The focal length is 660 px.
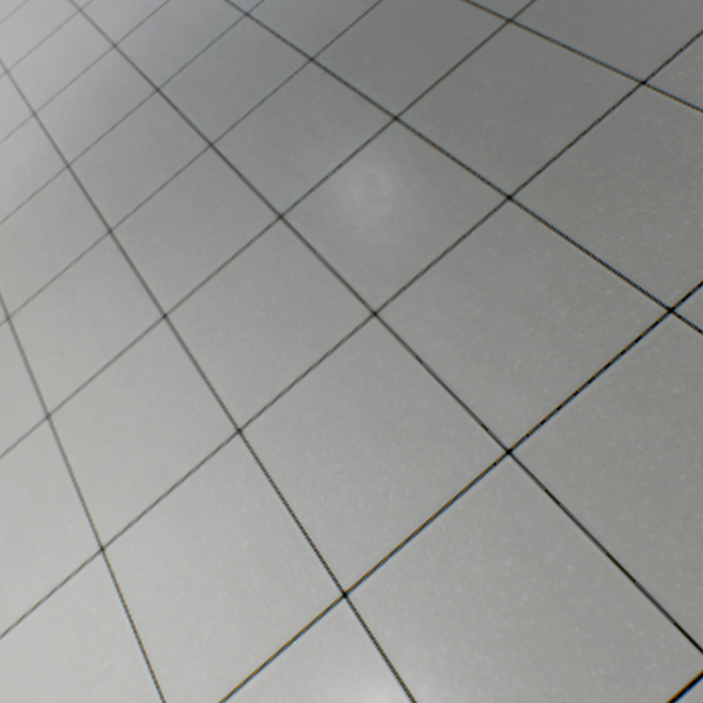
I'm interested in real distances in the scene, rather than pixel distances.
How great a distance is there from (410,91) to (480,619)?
155 centimetres

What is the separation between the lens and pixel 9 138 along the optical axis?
2.78m

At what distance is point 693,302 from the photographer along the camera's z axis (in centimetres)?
164

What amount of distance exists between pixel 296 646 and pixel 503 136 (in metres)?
1.48

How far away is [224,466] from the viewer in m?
1.84

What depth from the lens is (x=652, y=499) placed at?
5.00 ft

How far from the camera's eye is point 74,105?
2.72 meters

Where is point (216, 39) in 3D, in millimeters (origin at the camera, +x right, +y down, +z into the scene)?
(-575, -1331, 2578)

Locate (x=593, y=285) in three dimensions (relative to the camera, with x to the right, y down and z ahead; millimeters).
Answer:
(587, -179, 1723)

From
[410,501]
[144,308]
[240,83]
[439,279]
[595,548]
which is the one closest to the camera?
[595,548]

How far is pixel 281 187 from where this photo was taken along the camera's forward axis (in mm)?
2153

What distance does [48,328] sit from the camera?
2233 mm

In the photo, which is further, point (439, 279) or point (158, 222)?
point (158, 222)

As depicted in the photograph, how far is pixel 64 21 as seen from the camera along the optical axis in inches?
120

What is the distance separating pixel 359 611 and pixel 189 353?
867mm

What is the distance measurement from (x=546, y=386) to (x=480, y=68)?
1076mm

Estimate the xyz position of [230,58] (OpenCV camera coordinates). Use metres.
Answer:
(-0.50, -1.21, 2.50)

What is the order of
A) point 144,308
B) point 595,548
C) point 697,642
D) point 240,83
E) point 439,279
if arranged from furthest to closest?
point 240,83 > point 144,308 > point 439,279 > point 595,548 > point 697,642

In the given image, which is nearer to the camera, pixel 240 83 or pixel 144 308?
pixel 144 308

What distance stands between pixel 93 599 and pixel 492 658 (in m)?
1.02

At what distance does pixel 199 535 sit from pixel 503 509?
77 cm

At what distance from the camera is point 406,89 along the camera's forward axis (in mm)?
2149

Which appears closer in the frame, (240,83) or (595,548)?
(595,548)
